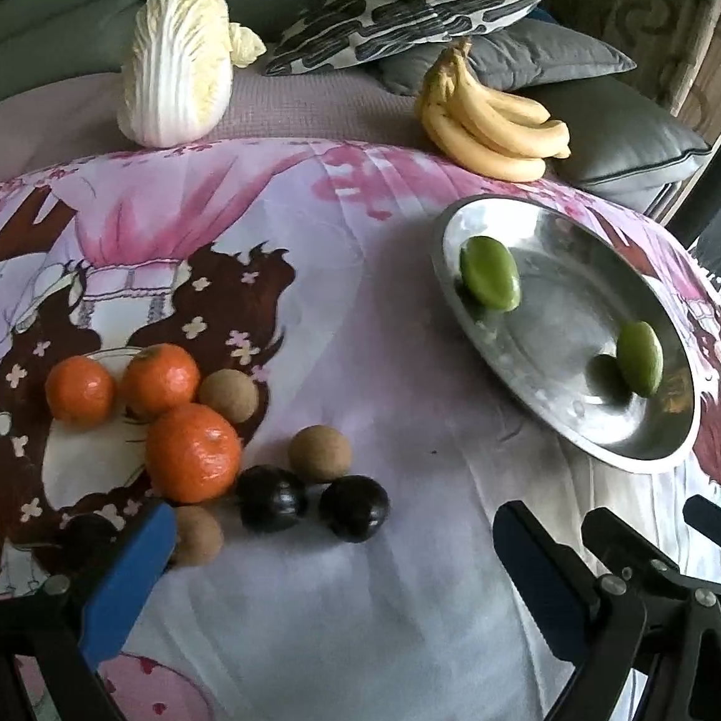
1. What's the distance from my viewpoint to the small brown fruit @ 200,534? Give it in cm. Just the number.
13.8
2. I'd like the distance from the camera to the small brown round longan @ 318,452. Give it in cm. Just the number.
16.1
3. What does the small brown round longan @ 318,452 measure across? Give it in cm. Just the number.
2.8
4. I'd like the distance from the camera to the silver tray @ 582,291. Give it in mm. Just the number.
267
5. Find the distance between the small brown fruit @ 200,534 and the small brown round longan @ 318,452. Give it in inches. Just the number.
2.4
